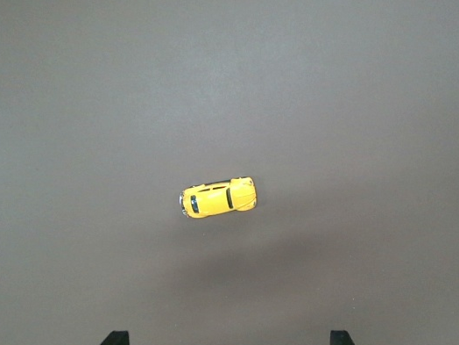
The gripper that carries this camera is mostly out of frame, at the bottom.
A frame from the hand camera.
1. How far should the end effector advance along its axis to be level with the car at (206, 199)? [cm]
31.1 cm ahead.
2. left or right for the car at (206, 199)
Left!
